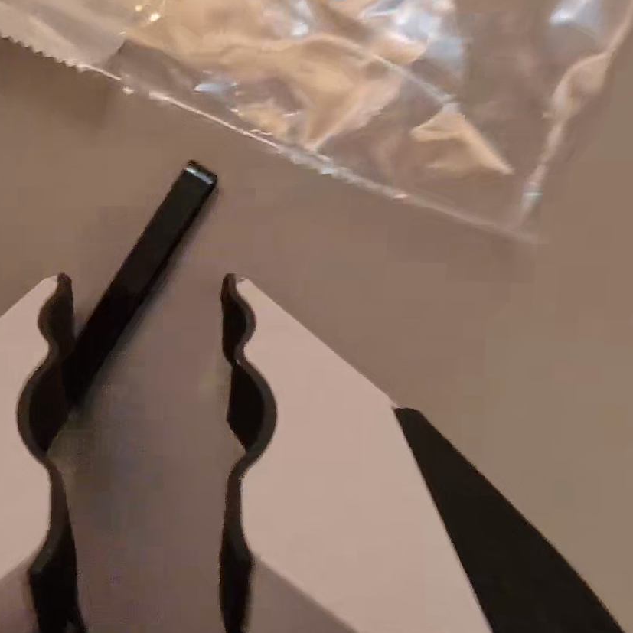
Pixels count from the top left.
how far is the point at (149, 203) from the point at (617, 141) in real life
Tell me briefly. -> Somewhere around 11 centimeters.
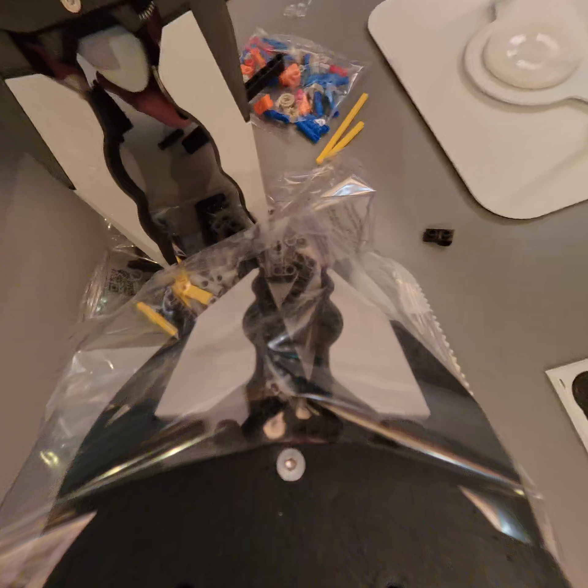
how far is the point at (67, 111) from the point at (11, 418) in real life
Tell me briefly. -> Somewhere around 19 centimeters.
